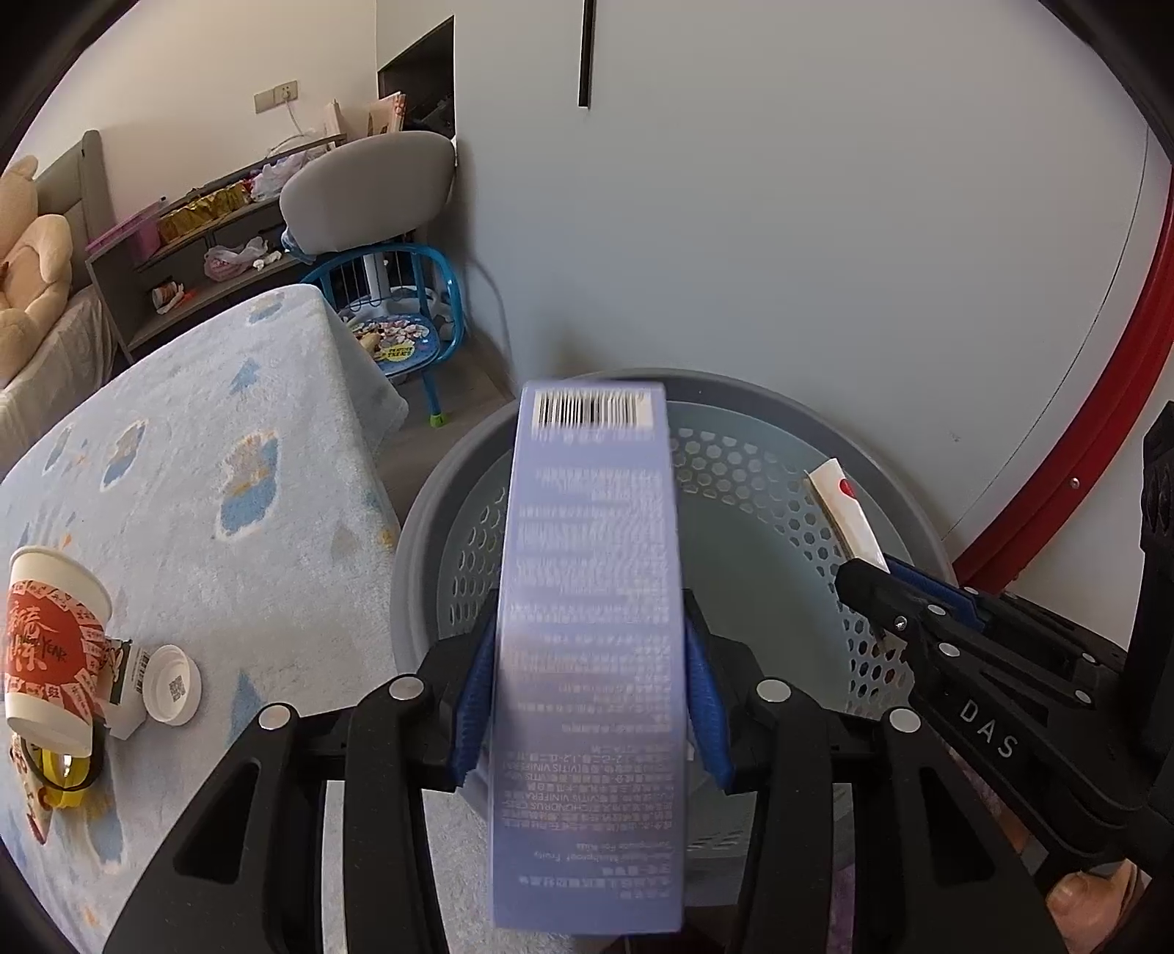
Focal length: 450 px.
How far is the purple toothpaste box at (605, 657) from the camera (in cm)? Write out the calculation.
Physical size ~ 4.1 cm
Opposite edges: (497, 656), (684, 658)
Apparent size = sqrt((684 - 497)**2 + (658 - 656)**2) = 187 px
Depth = focal length * physical size / apparent size = 450 * 4.1 / 187 = 9.9 cm
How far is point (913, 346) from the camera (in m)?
0.227
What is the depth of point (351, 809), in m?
0.046
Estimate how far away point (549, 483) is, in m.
0.115
